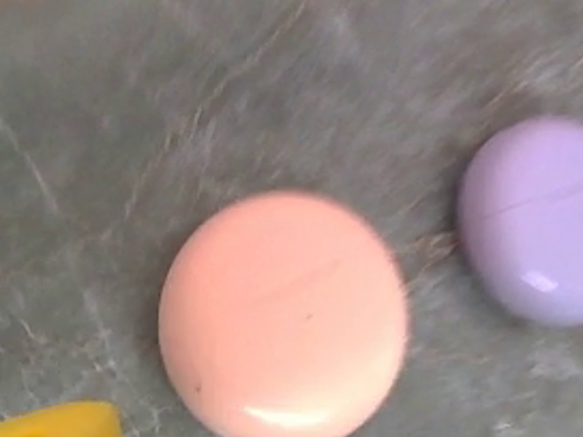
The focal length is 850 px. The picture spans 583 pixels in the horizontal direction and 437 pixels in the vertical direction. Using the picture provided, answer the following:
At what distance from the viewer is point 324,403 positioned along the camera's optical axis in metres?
0.161

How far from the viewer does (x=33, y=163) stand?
167mm

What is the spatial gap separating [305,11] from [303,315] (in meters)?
0.076

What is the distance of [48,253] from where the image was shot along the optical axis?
0.541 ft

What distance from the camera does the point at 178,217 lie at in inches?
6.93

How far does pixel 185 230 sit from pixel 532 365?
0.295 ft

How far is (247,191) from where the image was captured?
0.599 feet

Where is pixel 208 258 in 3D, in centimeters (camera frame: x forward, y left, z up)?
(15.8, 1.5, -0.7)

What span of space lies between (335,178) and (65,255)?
0.061m

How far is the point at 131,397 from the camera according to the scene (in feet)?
0.547

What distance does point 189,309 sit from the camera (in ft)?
0.511

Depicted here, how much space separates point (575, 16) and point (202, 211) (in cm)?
12.4

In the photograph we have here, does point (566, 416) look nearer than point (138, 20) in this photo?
No

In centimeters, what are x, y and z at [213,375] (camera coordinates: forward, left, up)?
(15.5, 1.4, -2.8)

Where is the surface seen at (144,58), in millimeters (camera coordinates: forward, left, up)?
(179, 31, 34)

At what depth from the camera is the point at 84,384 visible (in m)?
0.164

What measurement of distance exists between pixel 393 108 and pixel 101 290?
3.14 inches

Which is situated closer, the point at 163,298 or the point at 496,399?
the point at 163,298

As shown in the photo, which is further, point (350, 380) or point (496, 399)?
point (496, 399)

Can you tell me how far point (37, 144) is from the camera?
0.168 meters
